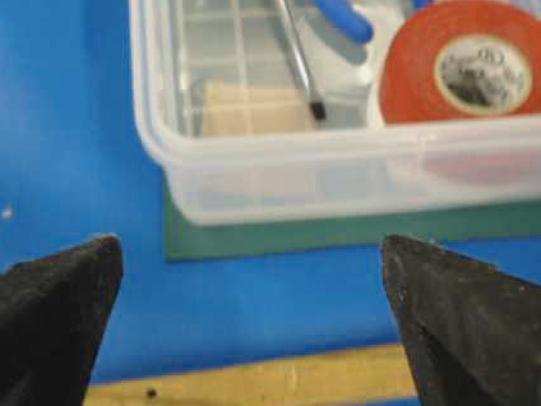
For the point at (477, 50) versus the point at (466, 299), the deeper object is the point at (477, 50).
The distance from the camera to the point at (0, 60) comes out to 37.6 centimeters.
From the lens, the point at (426, 5) is about 34.6 centimeters away.
Looking at the point at (454, 243) and the point at (500, 351), the one further back is the point at (454, 243).
The camera is separated from the point at (22, 86) by 37.0 centimeters.
